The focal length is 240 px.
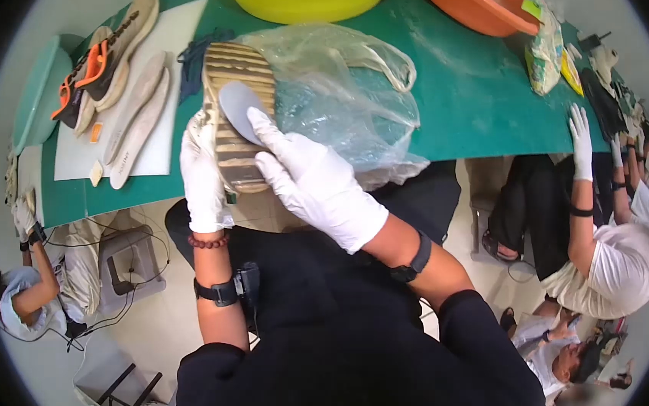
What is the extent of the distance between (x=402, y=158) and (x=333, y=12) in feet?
0.876

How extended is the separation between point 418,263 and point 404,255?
0.077ft

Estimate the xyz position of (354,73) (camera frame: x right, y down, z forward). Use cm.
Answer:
(4.5, -19.9, 32.0)

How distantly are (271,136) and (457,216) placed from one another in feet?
3.969

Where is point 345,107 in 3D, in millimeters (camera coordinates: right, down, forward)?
(30, -138, 317)

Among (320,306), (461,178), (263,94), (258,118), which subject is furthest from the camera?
(461,178)

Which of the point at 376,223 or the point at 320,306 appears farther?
the point at 320,306

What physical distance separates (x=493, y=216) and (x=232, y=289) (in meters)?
1.027

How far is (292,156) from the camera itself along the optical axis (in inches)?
8.65

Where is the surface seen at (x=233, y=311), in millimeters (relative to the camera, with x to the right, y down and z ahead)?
(-138, 162, 305)

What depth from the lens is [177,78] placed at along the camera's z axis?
297mm

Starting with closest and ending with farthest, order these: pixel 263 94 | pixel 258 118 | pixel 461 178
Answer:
1. pixel 258 118
2. pixel 263 94
3. pixel 461 178

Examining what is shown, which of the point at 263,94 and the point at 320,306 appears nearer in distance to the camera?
the point at 263,94

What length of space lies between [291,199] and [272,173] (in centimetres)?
3.3

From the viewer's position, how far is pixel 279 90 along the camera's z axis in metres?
0.317

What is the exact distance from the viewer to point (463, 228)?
112.5 centimetres

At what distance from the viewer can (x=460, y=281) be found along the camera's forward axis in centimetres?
28.2

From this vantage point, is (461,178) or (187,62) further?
(461,178)

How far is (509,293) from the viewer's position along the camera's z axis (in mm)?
1068

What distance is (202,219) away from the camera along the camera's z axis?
27.2 cm

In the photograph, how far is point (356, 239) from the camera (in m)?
0.239

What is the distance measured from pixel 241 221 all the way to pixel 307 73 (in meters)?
0.844

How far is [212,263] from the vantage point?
0.278m
